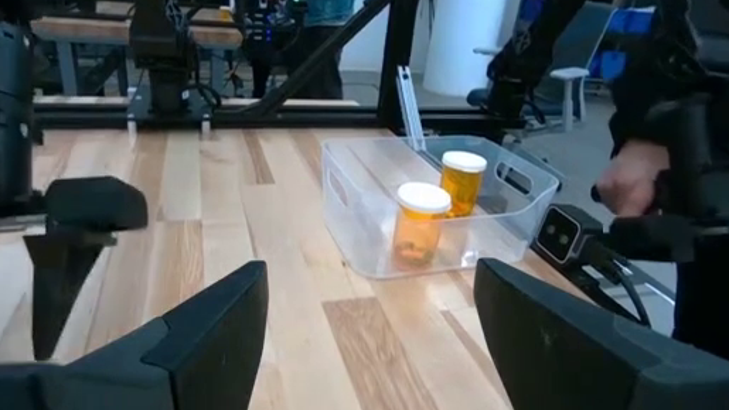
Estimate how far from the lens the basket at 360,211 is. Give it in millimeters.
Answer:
~392 millimeters.
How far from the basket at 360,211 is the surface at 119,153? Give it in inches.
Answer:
~15 inches.
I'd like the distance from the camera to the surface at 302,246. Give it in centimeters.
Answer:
~44 centimeters.
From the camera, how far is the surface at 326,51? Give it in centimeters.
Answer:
~74 centimeters.
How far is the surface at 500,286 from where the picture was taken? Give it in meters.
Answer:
~0.09 meters.
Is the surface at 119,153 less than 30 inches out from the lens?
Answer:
Yes.
